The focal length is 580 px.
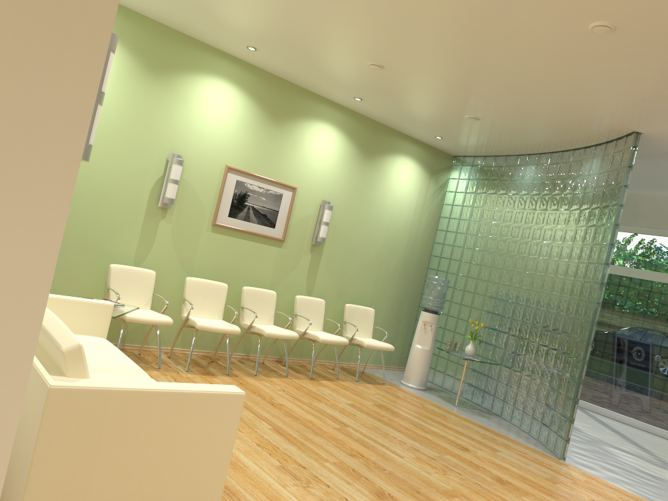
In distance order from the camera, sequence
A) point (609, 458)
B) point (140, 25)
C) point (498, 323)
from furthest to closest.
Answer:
point (498, 323) > point (609, 458) > point (140, 25)

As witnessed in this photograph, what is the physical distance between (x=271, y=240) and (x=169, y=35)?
2.52 m

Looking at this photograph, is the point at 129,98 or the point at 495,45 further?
the point at 129,98

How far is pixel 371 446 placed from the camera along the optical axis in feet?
15.6

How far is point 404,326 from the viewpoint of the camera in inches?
341

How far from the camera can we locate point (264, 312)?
6842mm

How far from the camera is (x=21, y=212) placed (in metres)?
1.65

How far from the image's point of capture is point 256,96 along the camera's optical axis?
663 cm

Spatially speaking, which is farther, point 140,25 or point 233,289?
point 233,289

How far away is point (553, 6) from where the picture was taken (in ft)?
12.2

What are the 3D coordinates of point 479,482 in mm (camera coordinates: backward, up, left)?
(-4502, -1805, -1130)

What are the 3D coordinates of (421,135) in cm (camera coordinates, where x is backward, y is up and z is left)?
(-797, 159, -121)

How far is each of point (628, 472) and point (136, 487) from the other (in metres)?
5.29

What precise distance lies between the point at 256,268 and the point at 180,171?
153 centimetres

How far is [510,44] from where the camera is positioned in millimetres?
4437

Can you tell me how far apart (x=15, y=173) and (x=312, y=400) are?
4.56 m

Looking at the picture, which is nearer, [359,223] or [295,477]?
[295,477]

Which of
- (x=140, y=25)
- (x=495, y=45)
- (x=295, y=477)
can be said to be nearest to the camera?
(x=295, y=477)

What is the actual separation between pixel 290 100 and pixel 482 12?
3.27 meters

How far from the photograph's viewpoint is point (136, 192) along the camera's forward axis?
5.93 metres

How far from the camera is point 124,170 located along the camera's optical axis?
5836 millimetres

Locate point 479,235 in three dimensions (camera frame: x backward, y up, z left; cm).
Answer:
(-810, 21, -204)

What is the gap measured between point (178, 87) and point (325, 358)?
3.92 metres
